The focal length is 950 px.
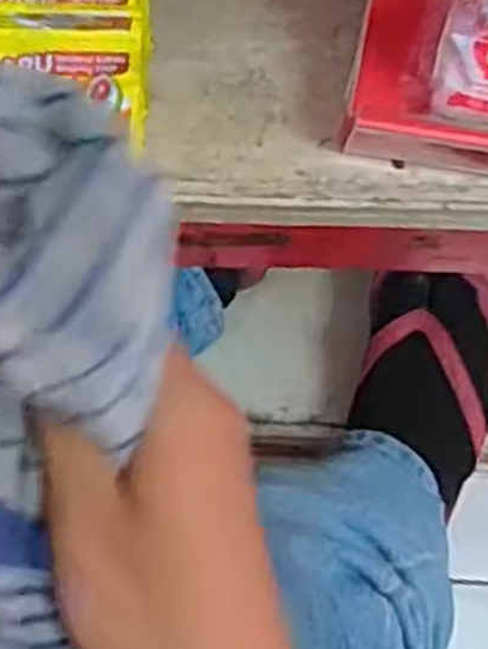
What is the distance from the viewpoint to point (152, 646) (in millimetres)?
254

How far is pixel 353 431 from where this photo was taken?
74.1 centimetres

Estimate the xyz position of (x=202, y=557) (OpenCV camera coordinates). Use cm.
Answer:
(-1.2, 6.2, 26.2)

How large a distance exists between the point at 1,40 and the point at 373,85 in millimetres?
166

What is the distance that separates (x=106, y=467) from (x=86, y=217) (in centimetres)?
7.0

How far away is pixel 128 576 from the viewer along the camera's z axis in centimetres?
25.4

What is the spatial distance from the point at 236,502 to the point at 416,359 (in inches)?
19.07

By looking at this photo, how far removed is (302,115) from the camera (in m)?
0.41

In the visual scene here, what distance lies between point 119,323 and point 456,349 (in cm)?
54.3

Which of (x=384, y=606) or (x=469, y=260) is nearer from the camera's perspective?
(x=384, y=606)

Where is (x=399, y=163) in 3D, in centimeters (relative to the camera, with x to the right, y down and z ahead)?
(6.6, -6.9, 40.5)

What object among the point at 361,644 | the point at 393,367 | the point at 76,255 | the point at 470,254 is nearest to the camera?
the point at 76,255

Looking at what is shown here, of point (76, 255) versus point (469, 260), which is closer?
point (76, 255)

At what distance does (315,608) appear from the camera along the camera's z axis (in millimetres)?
323

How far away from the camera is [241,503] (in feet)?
0.92

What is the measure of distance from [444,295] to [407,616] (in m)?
0.42

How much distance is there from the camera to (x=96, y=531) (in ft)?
0.84

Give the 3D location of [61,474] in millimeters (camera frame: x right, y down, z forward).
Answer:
(-50, 41, 263)

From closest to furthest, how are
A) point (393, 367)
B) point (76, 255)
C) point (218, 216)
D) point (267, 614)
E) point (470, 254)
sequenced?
point (76, 255)
point (267, 614)
point (218, 216)
point (470, 254)
point (393, 367)

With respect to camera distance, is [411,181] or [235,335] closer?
[411,181]

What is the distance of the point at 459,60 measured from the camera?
0.38 m

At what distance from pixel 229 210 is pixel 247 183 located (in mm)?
13

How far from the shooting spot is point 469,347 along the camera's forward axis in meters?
0.75
